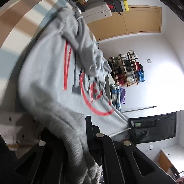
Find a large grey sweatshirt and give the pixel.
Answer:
(50, 79)

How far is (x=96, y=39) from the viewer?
213.1 cm

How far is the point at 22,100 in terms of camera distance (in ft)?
0.304

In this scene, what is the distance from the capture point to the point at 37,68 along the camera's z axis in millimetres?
128

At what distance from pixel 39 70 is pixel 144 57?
2.313 meters

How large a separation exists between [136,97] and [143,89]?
0.793 feet

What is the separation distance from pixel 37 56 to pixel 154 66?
7.480ft

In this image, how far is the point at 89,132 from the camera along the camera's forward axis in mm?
86

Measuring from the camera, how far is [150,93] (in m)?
1.558

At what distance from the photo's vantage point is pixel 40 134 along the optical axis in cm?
9.0

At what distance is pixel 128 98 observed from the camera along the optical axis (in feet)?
5.556

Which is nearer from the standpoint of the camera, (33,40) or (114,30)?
(33,40)

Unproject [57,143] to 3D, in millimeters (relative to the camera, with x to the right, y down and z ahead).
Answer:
(-29, 45, 64)

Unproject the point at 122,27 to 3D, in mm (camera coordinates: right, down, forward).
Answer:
(799, -1622, 1673)

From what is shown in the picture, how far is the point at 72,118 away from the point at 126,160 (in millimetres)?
65

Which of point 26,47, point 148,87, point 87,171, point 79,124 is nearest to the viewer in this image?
point 87,171

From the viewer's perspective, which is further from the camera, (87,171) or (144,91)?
(144,91)

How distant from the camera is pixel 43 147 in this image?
0.054 m
